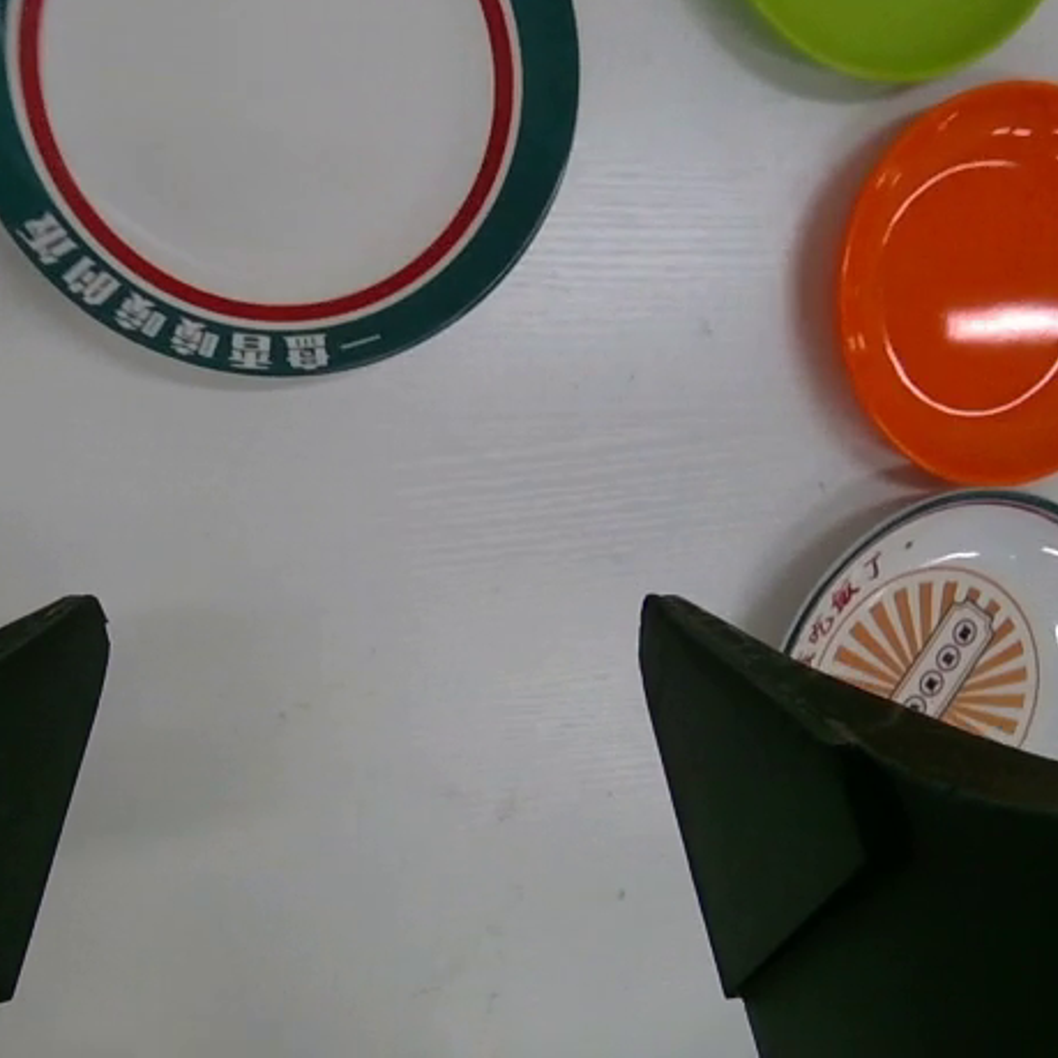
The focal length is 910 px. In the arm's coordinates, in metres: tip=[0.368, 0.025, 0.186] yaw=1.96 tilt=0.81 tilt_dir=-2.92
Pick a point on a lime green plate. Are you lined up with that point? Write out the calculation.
Lime green plate: at (879, 14)
Where the gripper would land, going straight down: (298, 519)
Error right in the image: about 0.212 m
Error up in the image: about 0.181 m
Image right, in the arm's axes = (cos(yaw), sin(yaw)) = (cos(1.96), sin(1.96)) = (-0.379, 0.925)
Image up, in the arm's axes = (-sin(yaw), cos(yaw)) = (-0.925, -0.379)
Move = error right * image right + error up * image up = 0.212 * (-0.379, 0.925) + 0.181 * (-0.925, -0.379) = (-0.248, 0.128) m
New position = tip + move = (0.368, 0.025) + (-0.248, 0.128) = (0.120, 0.153) m
Length of the move = sqrt((-0.248)^2 + 0.128^2) = 0.279 m
Lined up (within 0.02 m)? 0.279 >= 0.02, so no
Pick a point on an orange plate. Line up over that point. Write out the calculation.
Orange plate: at (985, 268)
Where the gripper would land, going straight down: (298, 519)
Error right in the image: about 0.265 m
Error up in the image: about 0.092 m
Image right, in the arm's axes = (cos(yaw), sin(yaw)) = (cos(1.96), sin(1.96)) = (-0.379, 0.925)
Image up, in the arm's axes = (-sin(yaw), cos(yaw)) = (-0.925, -0.379)
Move = error right * image right + error up * image up = 0.265 * (-0.379, 0.925) + 0.092 * (-0.925, -0.379) = (-0.186, 0.210) m
New position = tip + move = (0.368, 0.025) + (-0.186, 0.210) = (0.182, 0.235) m
Length of the move = sqrt((-0.186)^2 + 0.210^2) = 0.281 m
Lined up to begin with (within 0.02 m)? 0.281 >= 0.02, so no
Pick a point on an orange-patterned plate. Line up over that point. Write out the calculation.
Orange-patterned plate: at (980, 609)
Where the gripper would land, going straight down: (298, 519)
Error right in the image: about 0.283 m
Error up in the image: about -0.045 m
Image right, in the arm's axes = (cos(yaw), sin(yaw)) = (cos(1.96), sin(1.96)) = (-0.379, 0.925)
Image up, in the arm's axes = (-sin(yaw), cos(yaw)) = (-0.925, -0.379)
Move = error right * image right + error up * image up = 0.283 * (-0.379, 0.925) + (-0.045) * (-0.925, -0.379) = (-0.066, 0.279) m
New position = tip + move = (0.368, 0.025) + (-0.066, 0.279) = (0.302, 0.304) m
Length of the move = sqrt((-0.066)^2 + 0.279^2) = 0.287 m
Lined up to begin with (within 0.02 m)? 0.287 >= 0.02, so no
